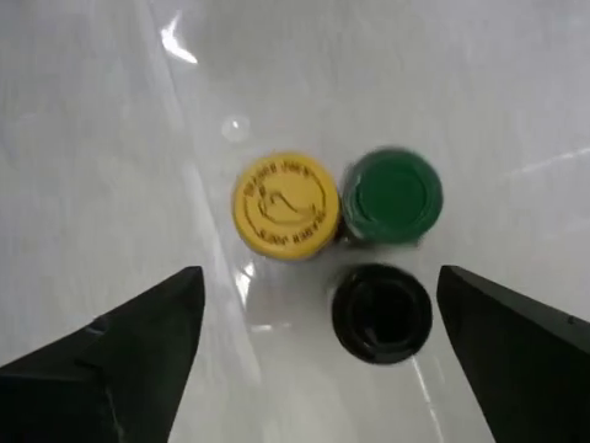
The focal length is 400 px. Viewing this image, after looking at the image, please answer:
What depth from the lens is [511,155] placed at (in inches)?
11.40

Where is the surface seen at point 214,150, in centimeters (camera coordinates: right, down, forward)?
(-6.0, -5.3, 30.0)

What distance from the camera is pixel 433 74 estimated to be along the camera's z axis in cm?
29.9

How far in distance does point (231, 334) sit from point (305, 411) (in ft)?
0.241

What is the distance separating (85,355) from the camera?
61 millimetres

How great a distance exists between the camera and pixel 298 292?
0.933 feet

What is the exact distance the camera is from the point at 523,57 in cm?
29.8

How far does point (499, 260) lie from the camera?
0.281m

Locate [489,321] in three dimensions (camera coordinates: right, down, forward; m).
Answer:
(0.041, 0.021, 0.084)

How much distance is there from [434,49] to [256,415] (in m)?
0.297

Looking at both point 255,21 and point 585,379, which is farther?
point 255,21

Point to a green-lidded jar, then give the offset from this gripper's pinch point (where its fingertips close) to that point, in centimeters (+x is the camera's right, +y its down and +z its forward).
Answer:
(391, 196), offset (3.4, -3.0, 7.1)

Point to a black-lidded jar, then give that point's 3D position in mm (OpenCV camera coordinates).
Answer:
(381, 313), at (39, 42, 182)

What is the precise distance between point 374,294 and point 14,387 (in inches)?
6.19

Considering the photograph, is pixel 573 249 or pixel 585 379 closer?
pixel 585 379

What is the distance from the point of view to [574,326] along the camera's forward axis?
0.233ft

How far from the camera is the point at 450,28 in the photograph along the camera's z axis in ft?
0.993

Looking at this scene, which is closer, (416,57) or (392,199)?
(392,199)

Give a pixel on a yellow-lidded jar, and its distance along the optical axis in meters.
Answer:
[287, 204], 0.182 meters
